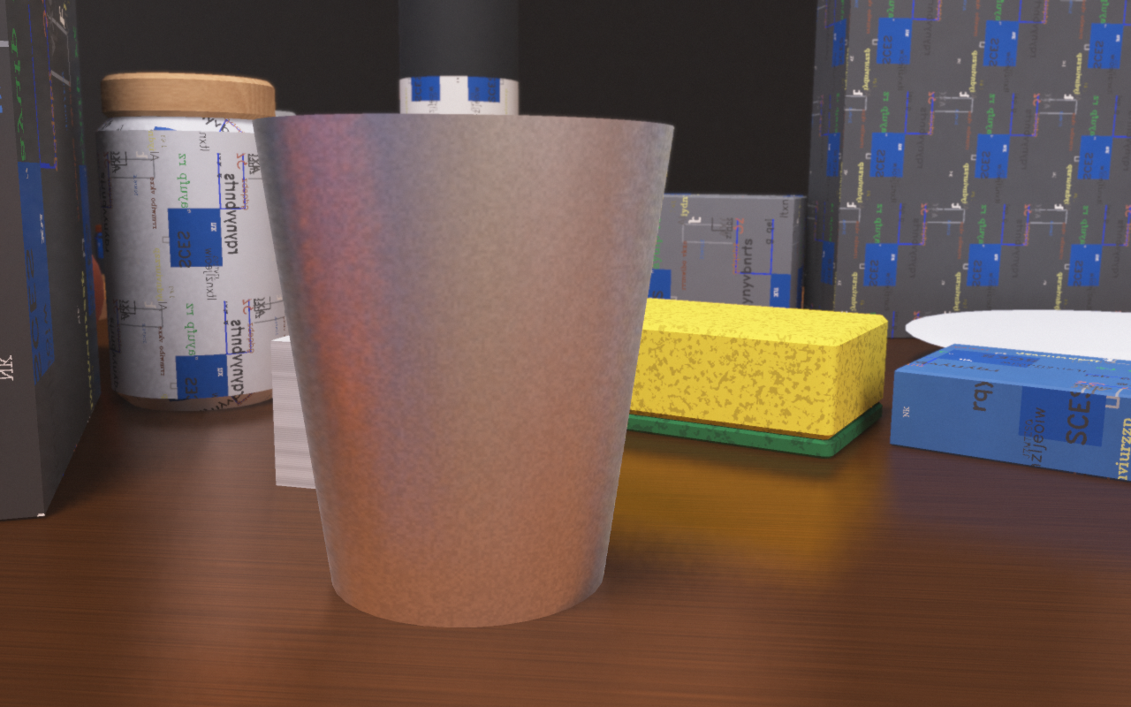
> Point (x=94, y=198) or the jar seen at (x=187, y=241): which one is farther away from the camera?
point (x=94, y=198)
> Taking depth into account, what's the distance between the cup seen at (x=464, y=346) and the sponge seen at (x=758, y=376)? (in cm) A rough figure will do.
17
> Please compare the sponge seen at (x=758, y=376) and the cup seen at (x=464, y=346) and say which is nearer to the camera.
cup
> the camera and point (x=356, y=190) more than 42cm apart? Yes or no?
no
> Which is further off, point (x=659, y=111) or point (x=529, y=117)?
point (x=659, y=111)
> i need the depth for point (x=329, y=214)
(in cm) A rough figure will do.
19
